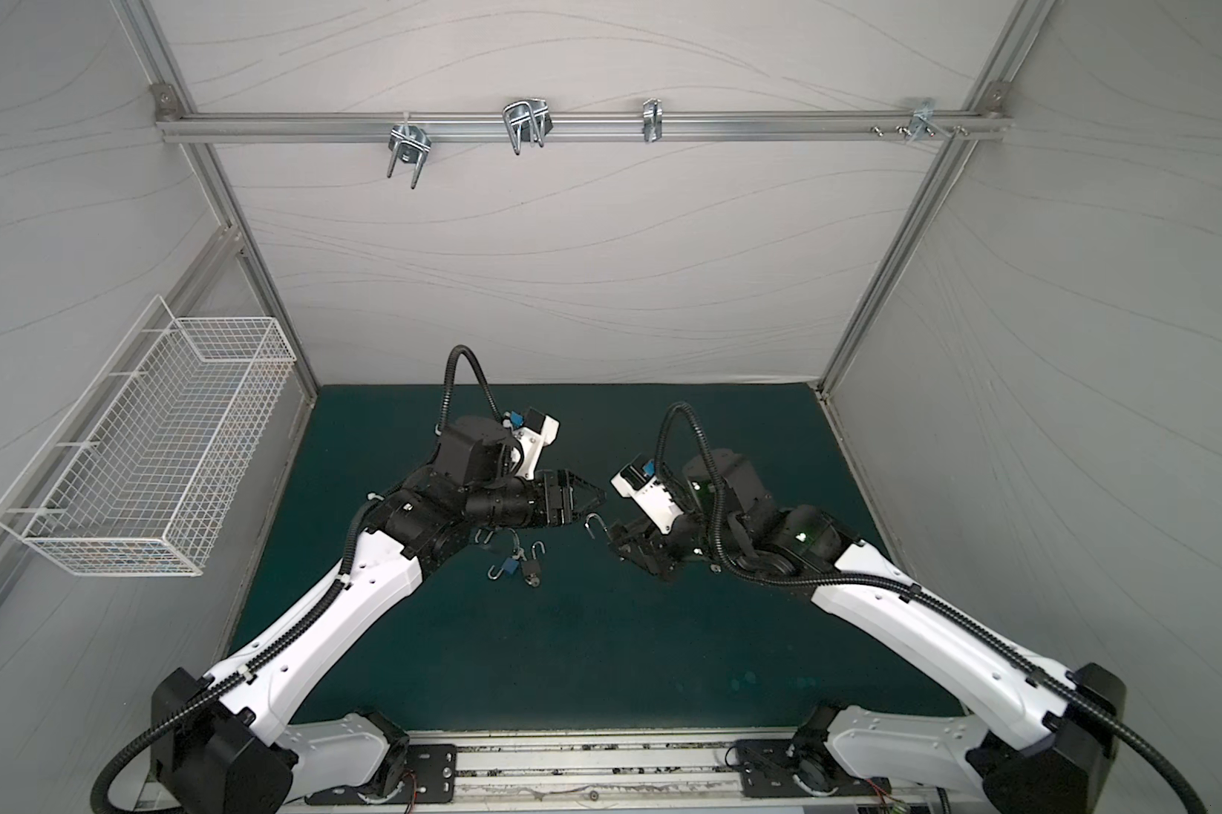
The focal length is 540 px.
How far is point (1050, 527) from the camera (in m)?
0.728
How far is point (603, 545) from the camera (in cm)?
72.7
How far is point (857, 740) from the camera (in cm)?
60.9
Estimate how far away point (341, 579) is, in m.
0.477
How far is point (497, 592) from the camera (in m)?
0.935
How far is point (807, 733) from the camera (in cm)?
67.6
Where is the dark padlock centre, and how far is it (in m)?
(532, 576), 0.942 m
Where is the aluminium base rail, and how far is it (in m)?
(639, 771), 0.770 m
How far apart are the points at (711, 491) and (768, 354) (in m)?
0.780
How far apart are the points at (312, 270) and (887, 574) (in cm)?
103.1
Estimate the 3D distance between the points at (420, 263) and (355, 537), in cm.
68.9
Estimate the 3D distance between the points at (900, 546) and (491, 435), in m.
0.902
